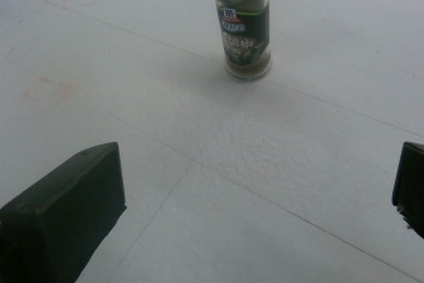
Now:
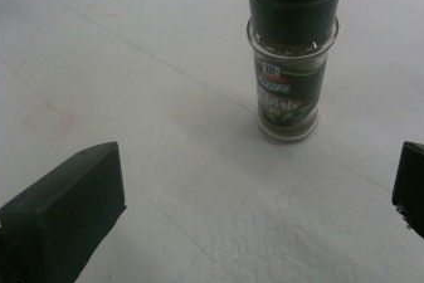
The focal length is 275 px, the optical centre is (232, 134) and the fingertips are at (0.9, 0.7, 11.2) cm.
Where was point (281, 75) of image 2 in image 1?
[237, 16]
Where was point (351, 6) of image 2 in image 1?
out of view
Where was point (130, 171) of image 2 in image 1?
[126, 117]
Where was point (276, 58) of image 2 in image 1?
[232, 1]
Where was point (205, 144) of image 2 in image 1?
[186, 90]
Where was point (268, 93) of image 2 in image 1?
[230, 35]
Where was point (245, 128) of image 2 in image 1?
[216, 75]
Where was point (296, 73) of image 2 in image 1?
[248, 13]
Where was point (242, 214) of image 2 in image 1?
[222, 133]
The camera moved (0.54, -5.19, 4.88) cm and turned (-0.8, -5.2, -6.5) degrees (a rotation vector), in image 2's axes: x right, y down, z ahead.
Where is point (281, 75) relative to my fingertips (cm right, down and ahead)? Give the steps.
Match in image 1: (237, 16)
Lens distortion: small
With the camera's turn undone = (237, 16) rotated by (0.8, 5.2, 6.5) degrees = (276, 13)
Disparity in y = 13 - 75 = -62 px
Pixels from centre = 13 - 134 = -121 px
Depth = (focal length × move down - pixels from centre × move ahead) / disparity = (275 × (-5.19) - (-121) × 4.88) / (-62) = (-1427.25 - (-590.48)) / (-62) = -836.77 / (-62) = 13.5 cm
Right of the camera = (x - centre x) × depth / focal length = (281 - 232) × 13.5 / 275 = 2.4 cm
Down from the camera = (y - centre y) × depth / focal length = (75 - 134) × 13.5 / 275 = -2.9 cm
From the fingertips = (right, down, depth) - fingertips = (2.4, -2.9, 13.5) - (0.9, 0.7, 11.2) = (1.5, -3.6, 2.3) cm
Is that point where the fingertips would close? no
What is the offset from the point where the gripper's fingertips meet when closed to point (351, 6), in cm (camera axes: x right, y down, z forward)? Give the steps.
Match in image 1: out of view, so can't triangulate
Depth ≈ 25.2 cm
Right of the camera ≈ 11.1 cm
Down from the camera ≈ -11.8 cm
From the fingertips = (right, down, depth) - fingertips = (11.1, -11.8, 25.2) - (0.9, 0.7, 11.2) = (10.2, -12.5, 14.0) cm
Is that point where the fingertips would close? no
